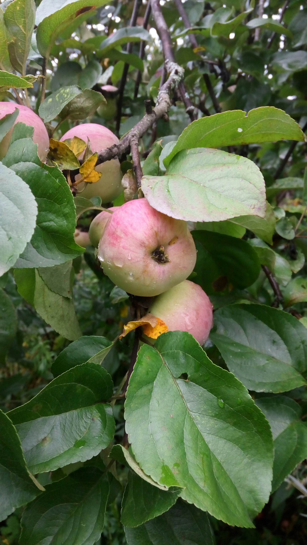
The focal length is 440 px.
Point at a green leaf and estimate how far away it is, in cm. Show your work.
Location: (198, 429)
Edge pixels: (144, 346), (252, 526)
Size in pixels = √((252 - 144)² + (526 - 346)²) = 210 px
Actual size ≈ 12.1 cm
Depth = focal length × actual size / size in pixels = 440 × 12.1 / 210 = 25.4 cm
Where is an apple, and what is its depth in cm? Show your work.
Location: (145, 249)
Edge pixels: (106, 225), (188, 274)
Size in pixels = √((188 - 106)² + (274 - 225)²) = 96 px
Actual size ≈ 5.9 cm
Depth = focal length × actual size / size in pixels = 440 × 5.9 / 96 = 27.0 cm
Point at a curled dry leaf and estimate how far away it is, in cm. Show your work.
Location: (148, 326)
Edge pixels: (124, 327), (167, 326)
Size in pixels = √((167 - 124)² + (327 - 326)²) = 43 px
Actual size ≈ 2.8 cm
Depth = focal length × actual size / size in pixels = 440 × 2.8 / 43 = 28.7 cm
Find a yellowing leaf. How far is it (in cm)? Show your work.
Location: (139, 322)
Edge pixels: (119, 335), (156, 317)
Size in pixels = √((156 - 119)² + (335 - 317)²) = 41 px
Actual size ≈ 2.6 cm
Depth = focal length × actual size / size in pixels = 440 × 2.6 / 41 = 27.9 cm
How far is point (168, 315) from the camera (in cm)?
29.5
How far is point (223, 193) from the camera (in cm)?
26.0
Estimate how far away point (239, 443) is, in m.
0.25
